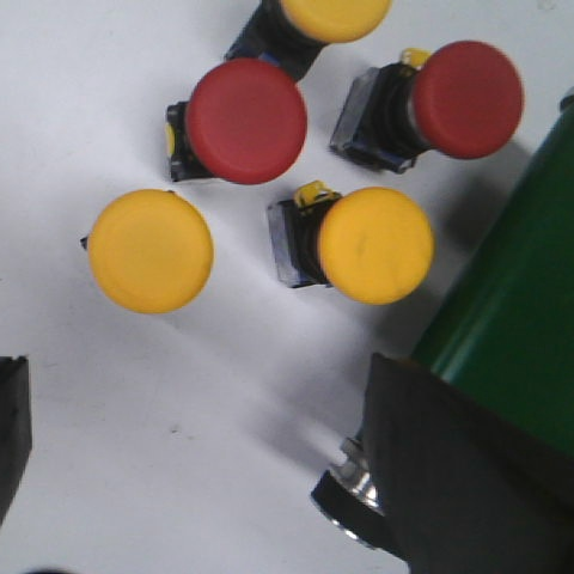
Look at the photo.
A grasp on the red button located at (246, 114) requires a jaw opening of about 3.7 centimeters.
